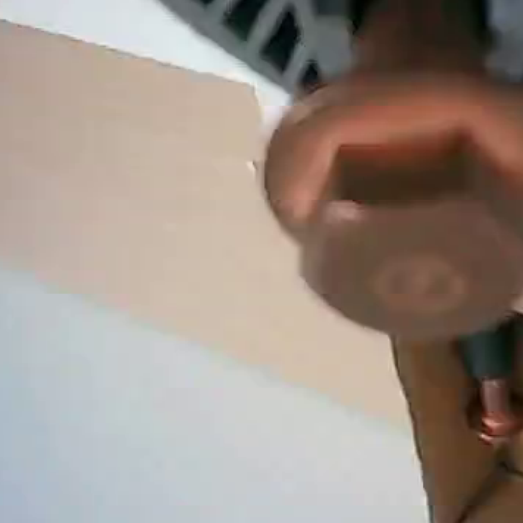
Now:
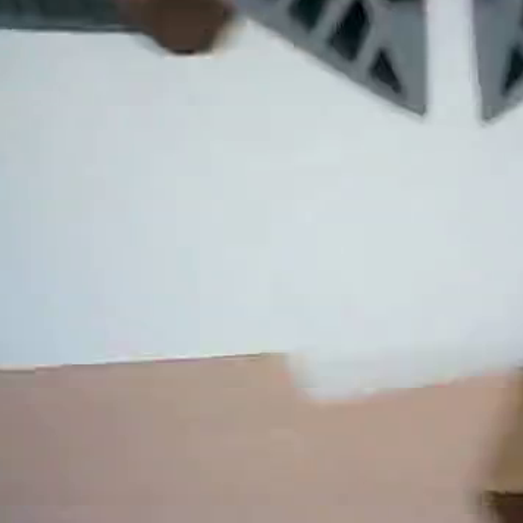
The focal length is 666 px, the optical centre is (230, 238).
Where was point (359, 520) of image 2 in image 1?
out of view
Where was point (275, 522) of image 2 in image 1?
out of view
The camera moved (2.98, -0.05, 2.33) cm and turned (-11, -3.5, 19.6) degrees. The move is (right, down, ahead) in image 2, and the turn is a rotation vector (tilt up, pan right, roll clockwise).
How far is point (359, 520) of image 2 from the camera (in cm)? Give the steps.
Match in image 1: out of view, so can't triangulate
Estimated depth ≈ 29.0 cm
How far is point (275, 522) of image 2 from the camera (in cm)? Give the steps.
Match in image 1: out of view, so can't triangulate
Estimated depth ≈ 28.6 cm
